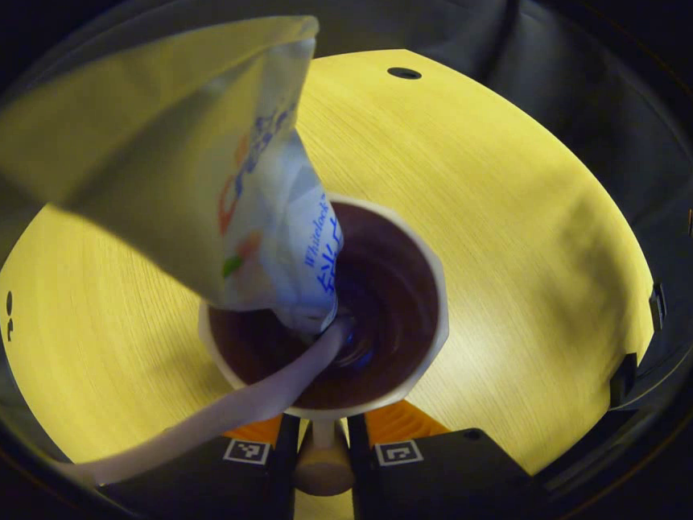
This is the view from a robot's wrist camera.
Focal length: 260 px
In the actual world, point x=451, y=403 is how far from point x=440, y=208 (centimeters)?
18 centimeters
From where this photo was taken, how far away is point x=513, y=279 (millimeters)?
191 millimeters
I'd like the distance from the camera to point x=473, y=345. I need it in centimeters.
17 centimeters
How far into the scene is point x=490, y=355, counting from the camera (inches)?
7 inches
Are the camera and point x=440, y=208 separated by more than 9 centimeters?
yes
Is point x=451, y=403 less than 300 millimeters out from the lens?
yes
